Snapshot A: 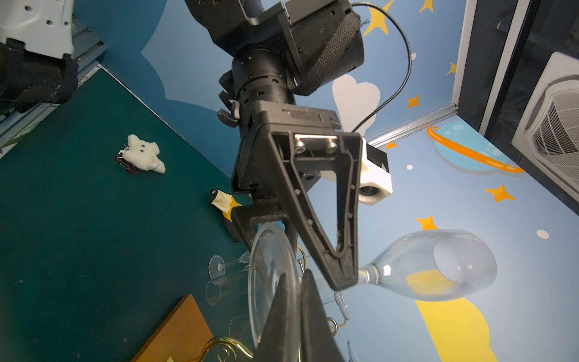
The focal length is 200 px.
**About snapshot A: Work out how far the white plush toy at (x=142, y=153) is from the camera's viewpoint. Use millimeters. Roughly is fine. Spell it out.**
Four hundred sixty-nine millimetres.

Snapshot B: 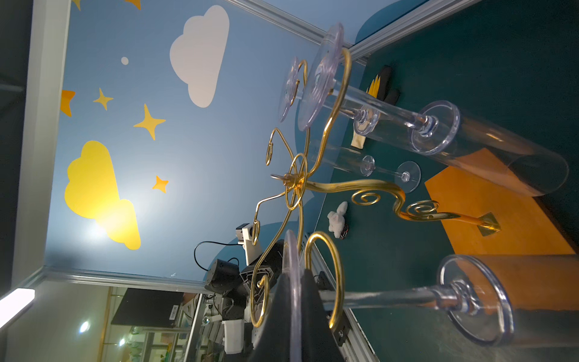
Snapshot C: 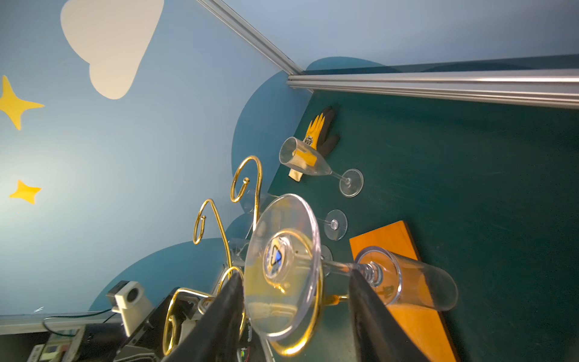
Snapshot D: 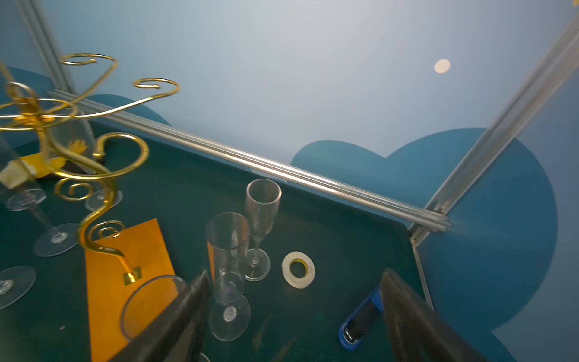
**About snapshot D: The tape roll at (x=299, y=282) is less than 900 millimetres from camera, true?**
Yes.

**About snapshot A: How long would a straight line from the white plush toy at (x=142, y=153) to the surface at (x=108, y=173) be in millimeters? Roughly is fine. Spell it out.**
Seventy-four millimetres.

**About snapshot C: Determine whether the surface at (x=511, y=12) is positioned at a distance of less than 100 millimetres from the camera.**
No.

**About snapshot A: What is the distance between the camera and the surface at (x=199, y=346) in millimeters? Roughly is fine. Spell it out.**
Four hundred thirty-four millimetres.

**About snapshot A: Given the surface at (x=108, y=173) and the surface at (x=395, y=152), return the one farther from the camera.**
The surface at (x=395, y=152).

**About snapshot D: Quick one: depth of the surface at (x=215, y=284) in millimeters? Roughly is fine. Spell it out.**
Two hundred seventy-two millimetres.

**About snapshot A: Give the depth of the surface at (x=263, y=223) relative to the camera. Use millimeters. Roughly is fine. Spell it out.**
One hundred ninety-one millimetres.

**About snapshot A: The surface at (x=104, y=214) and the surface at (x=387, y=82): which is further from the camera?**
The surface at (x=387, y=82).

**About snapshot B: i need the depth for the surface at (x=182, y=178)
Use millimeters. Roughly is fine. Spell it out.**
Seven hundred sixty-five millimetres.

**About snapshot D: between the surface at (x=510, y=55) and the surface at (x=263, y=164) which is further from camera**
The surface at (x=263, y=164).

